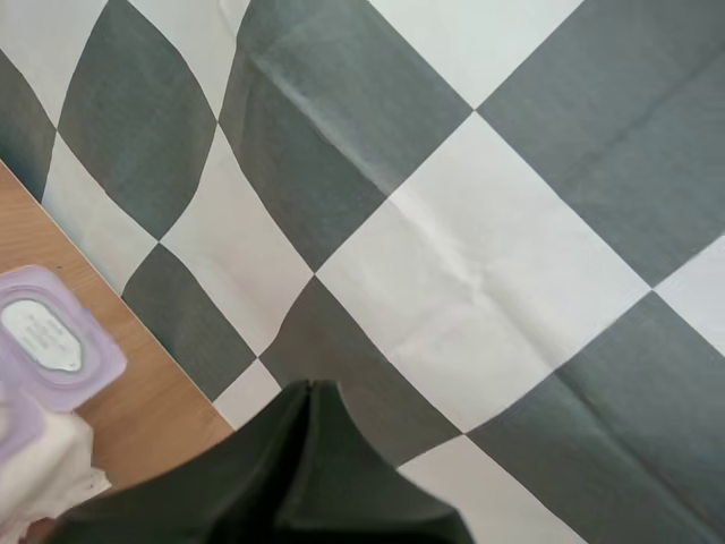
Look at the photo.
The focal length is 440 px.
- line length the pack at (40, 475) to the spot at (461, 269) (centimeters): 31.5
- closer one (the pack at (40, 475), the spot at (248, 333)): pack at (40, 475)
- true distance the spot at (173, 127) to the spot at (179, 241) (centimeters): 10.9
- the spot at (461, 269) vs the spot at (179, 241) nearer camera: spot at (461, 269)
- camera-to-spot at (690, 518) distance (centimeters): 27.8
